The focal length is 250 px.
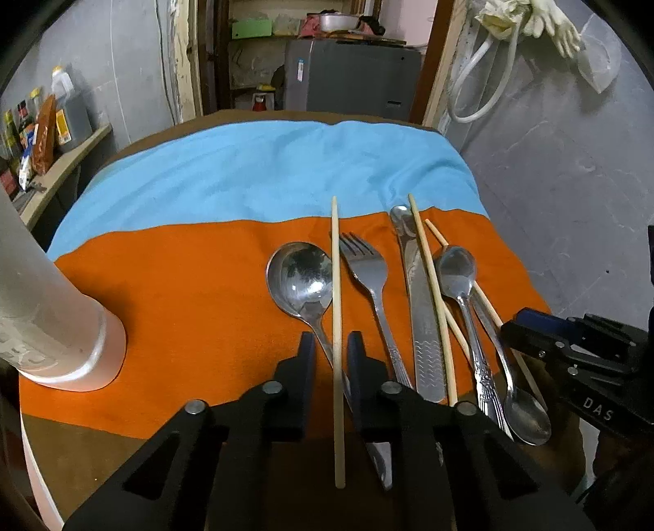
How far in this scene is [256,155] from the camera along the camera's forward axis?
215 millimetres

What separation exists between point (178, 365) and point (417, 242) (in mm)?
187

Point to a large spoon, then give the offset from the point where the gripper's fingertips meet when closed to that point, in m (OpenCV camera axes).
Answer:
[301, 277], offset (-0.015, -0.034, 0.009)

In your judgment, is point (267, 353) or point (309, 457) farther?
point (267, 353)

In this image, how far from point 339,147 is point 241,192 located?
114mm

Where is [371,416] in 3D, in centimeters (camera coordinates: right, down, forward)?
(1.4, 4.5, 7.0)

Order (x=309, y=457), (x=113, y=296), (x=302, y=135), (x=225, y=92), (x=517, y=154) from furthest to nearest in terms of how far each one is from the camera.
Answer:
1. (x=225, y=92)
2. (x=517, y=154)
3. (x=302, y=135)
4. (x=113, y=296)
5. (x=309, y=457)

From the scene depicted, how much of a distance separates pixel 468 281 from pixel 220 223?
0.612ft

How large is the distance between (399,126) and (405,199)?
0.130 m

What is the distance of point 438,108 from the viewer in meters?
0.584

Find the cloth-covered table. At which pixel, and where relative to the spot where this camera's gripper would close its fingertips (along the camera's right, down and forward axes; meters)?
(253, 163), offset (-0.070, -0.139, 0.079)

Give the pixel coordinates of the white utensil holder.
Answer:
(45, 318)

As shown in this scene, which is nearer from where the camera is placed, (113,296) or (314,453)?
(314,453)

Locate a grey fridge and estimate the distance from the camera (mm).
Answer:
[352,81], 762 mm

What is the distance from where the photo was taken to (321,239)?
0.181 meters

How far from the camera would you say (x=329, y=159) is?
227 mm

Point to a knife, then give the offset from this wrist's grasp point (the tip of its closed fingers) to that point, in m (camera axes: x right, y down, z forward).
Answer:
(420,318), offset (0.059, -0.008, 0.020)

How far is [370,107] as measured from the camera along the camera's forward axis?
881 mm

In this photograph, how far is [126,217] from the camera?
0.160m

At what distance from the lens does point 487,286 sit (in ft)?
0.575

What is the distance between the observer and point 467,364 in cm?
13.3

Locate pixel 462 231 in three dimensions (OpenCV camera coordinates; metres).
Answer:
(0.126, -0.042, 0.209)

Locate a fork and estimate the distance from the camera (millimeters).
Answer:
(368, 269), 151 millimeters
